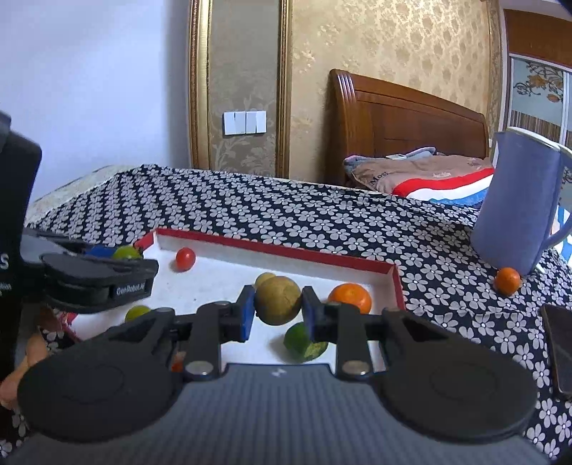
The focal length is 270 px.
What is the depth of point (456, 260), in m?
0.357
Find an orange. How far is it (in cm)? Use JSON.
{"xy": [348, 293], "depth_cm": 24.6}
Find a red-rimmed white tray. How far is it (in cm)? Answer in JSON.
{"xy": [227, 264], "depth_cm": 33.4}
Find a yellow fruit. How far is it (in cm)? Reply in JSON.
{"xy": [279, 296], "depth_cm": 13.3}
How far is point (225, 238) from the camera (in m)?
0.328
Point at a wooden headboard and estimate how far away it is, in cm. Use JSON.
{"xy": [378, 118], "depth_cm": 119.2}
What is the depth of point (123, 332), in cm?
6.9
